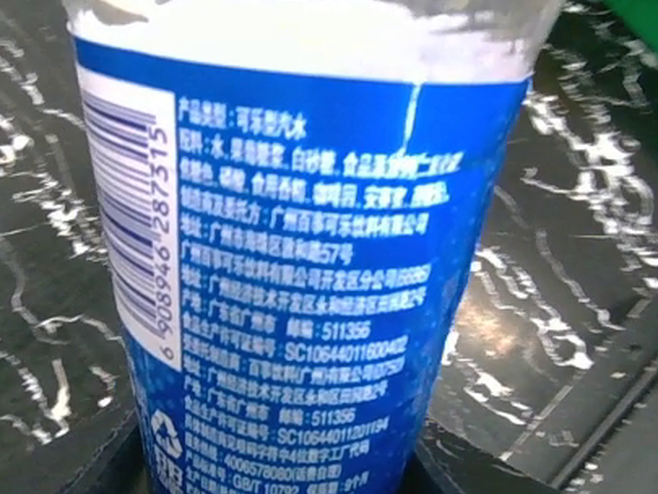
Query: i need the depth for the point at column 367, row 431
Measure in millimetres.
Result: I'd estimate 76 mm.
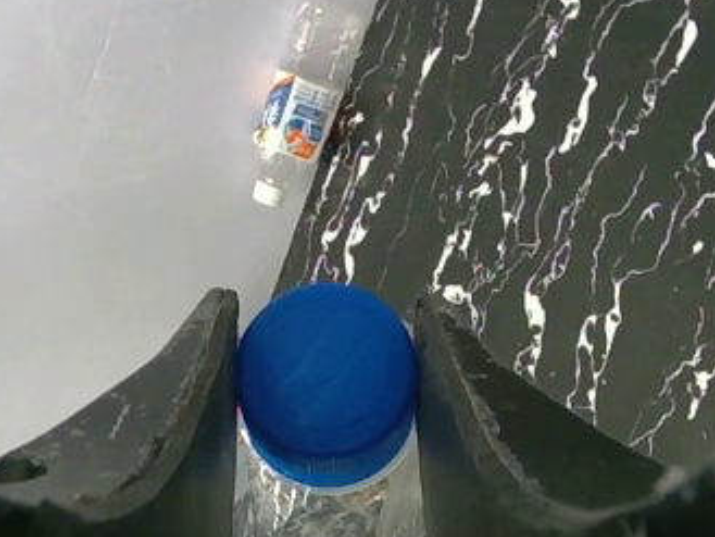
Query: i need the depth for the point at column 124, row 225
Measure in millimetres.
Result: I'd estimate 795 mm.
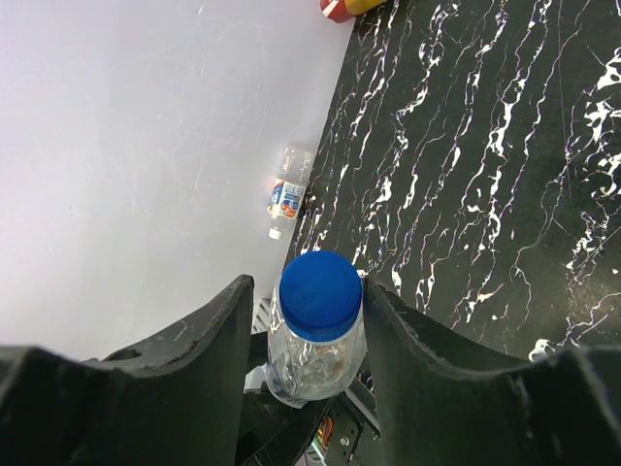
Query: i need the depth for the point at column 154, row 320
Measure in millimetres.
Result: I'd estimate 793 mm.
